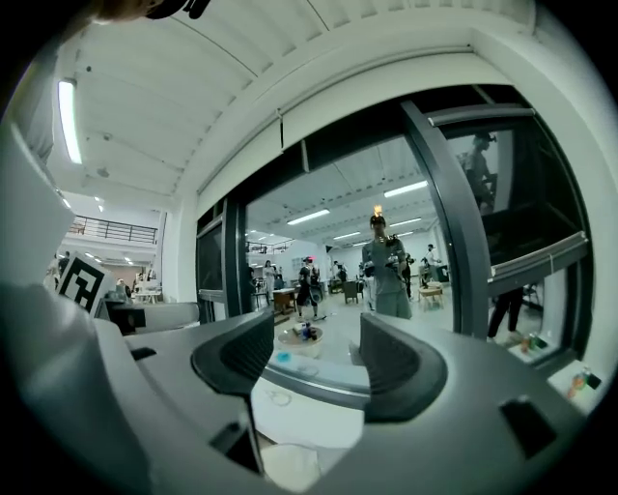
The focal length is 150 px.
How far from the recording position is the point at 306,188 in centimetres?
277.2

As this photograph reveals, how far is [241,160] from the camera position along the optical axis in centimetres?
119.1

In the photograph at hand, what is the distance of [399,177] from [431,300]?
3096 millimetres

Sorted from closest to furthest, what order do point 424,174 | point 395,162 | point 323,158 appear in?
point 424,174 < point 323,158 < point 395,162

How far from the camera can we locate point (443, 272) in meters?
3.934

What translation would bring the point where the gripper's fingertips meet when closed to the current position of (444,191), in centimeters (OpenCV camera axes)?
(57.7, -28.2, 38.5)

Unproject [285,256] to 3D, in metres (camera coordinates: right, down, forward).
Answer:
(-1.055, 0.456, 5.213)

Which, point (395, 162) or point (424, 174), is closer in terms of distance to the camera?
point (424, 174)

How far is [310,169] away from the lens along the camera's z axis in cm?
114.3

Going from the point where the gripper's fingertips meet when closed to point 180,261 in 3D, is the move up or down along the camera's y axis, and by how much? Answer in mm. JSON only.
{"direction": "down", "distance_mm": 171}

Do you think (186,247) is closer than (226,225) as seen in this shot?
No

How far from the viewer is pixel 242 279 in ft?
4.268

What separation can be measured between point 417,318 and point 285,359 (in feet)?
8.835

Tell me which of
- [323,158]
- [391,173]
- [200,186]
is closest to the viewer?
[323,158]

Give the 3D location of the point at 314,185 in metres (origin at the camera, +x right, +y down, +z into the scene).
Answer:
(-0.002, -1.144, 2.708)

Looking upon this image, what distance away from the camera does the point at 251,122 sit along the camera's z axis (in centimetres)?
102.4

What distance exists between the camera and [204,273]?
166.7 centimetres

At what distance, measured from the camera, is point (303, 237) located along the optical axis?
191.67 inches

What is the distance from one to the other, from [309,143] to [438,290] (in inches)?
139.63

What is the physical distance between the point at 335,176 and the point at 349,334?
291.0cm

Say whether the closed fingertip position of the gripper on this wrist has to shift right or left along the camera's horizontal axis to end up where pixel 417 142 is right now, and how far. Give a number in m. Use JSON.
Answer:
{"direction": "right", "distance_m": 0.562}

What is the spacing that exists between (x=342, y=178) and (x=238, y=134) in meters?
1.941

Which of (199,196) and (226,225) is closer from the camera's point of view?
(226,225)

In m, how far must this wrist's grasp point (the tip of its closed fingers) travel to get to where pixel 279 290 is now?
4.520

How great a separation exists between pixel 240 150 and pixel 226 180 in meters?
0.341

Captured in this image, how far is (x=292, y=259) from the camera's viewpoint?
16.800 feet

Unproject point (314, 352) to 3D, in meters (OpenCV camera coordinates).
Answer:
(-0.001, 1.254, 1.462)
